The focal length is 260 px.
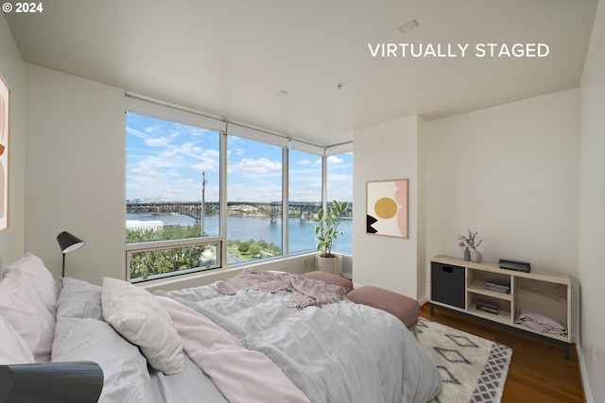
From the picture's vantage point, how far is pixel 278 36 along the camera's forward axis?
6.05 ft

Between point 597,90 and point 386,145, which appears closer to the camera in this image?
point 597,90

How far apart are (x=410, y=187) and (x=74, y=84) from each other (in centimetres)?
385

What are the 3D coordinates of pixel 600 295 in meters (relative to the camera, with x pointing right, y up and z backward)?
(1.82, -0.58, -1.56)

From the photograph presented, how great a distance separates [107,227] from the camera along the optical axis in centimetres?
259

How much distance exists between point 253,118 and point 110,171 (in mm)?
1829

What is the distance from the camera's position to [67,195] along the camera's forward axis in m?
2.37

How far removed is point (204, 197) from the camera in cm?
358

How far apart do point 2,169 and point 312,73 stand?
2293 mm

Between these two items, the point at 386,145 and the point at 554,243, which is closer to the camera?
the point at 554,243

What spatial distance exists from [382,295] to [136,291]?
1.95m

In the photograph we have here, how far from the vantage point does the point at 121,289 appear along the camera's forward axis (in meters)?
1.39

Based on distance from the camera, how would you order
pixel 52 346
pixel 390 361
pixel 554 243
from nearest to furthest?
pixel 52 346 → pixel 390 361 → pixel 554 243

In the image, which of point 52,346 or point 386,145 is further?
point 386,145

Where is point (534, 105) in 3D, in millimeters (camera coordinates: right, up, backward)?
(2553, 1061, -2809)

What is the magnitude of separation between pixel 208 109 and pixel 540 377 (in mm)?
4235

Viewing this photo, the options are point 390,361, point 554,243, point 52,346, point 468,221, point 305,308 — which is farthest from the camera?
point 468,221

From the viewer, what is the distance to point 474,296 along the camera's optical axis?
3.12 m

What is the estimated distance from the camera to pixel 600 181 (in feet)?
5.16

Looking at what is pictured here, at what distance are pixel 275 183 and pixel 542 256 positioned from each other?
11.9 feet

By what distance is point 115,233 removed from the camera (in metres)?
2.65

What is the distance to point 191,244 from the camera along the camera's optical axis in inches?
133

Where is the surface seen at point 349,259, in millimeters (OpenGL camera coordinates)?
(859, -1058, -4684)
